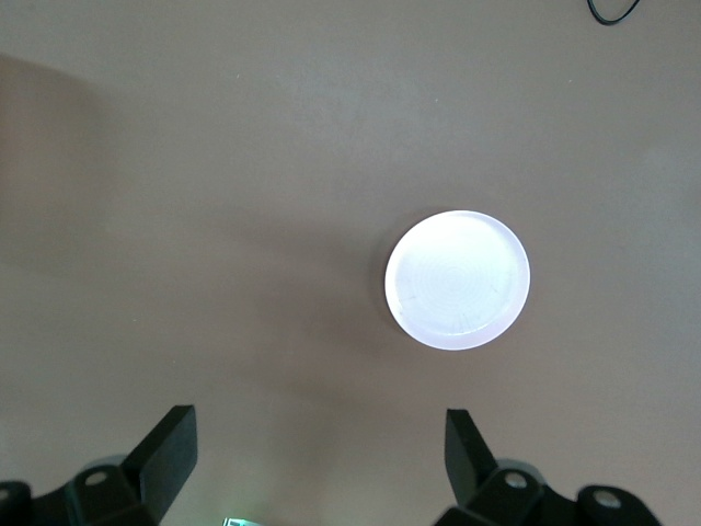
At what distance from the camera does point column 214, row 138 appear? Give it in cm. 52.8
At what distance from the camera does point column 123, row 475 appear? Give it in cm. 11.2
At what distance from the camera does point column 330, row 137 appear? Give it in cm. 52.5
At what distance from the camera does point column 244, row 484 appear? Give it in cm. 64.3
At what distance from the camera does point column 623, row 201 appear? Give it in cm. 53.6
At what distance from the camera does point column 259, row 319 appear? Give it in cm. 58.1
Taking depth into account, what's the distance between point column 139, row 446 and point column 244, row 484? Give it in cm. 60.3
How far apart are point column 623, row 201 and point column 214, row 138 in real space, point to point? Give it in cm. 52.4
